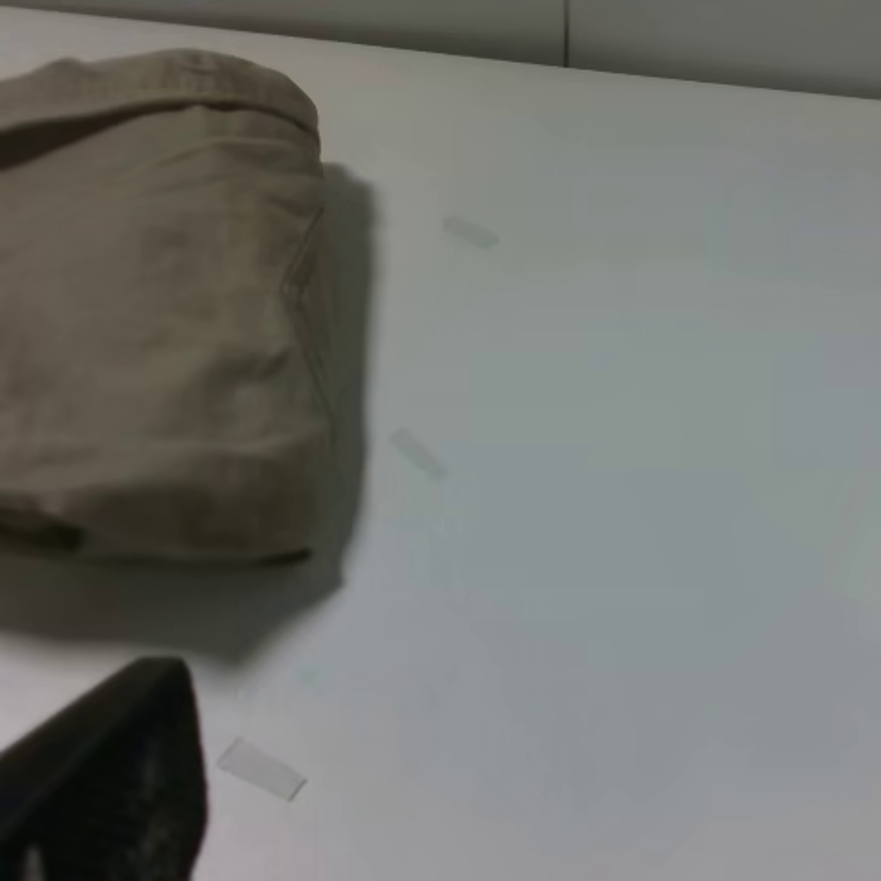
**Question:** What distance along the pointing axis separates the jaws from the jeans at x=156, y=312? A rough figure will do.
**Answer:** Only counting the approach direction, the jeans at x=156, y=312 is forward of the fingertip plane by 31 centimeters.

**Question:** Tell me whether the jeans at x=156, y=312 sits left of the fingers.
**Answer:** Yes

